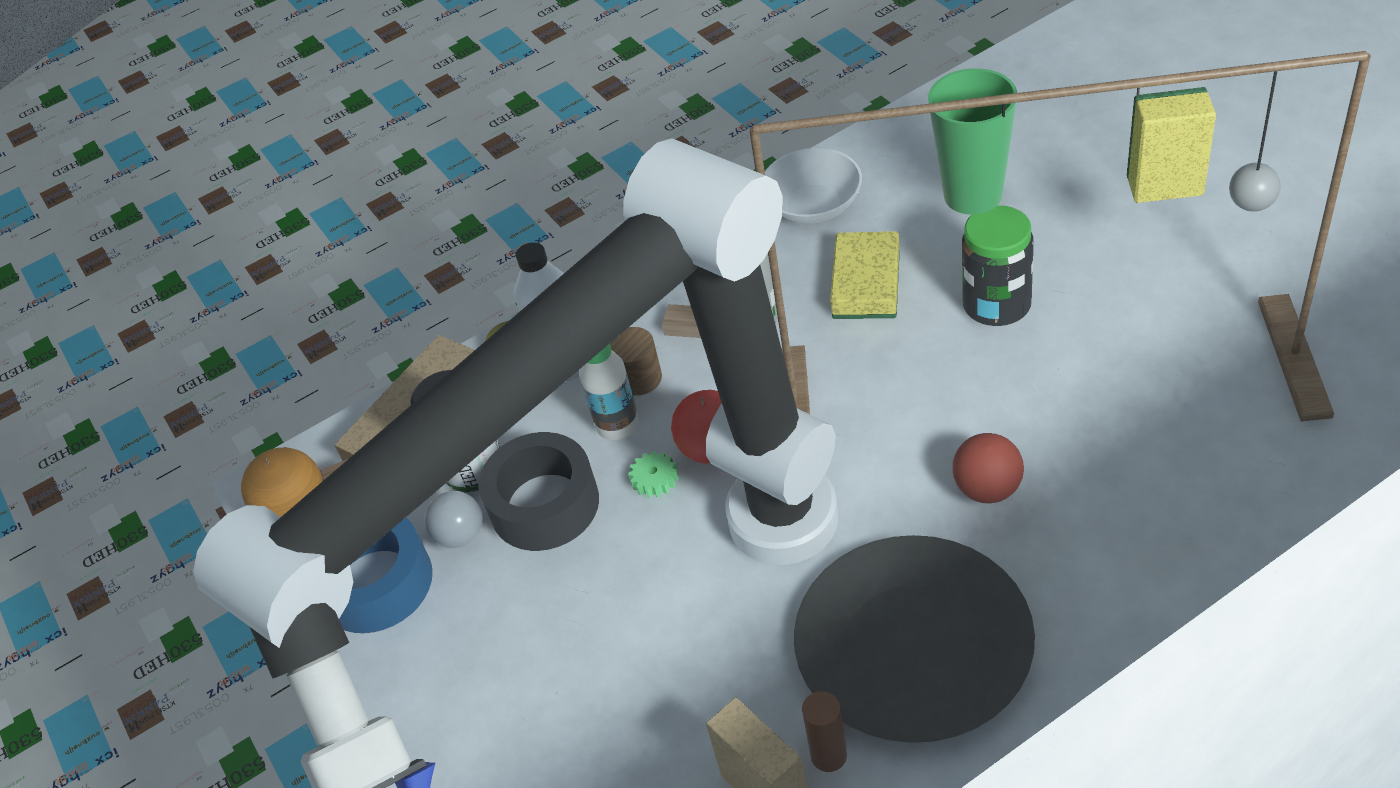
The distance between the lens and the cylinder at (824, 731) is 1.21 meters.
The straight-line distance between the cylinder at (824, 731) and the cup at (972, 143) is 0.51 meters.
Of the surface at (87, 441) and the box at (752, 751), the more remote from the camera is the surface at (87, 441).
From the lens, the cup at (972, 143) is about 1.26 meters away.
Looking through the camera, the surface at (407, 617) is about 1.43 meters away.
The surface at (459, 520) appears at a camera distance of 1.44 meters.
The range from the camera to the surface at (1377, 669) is 1.16 meters.
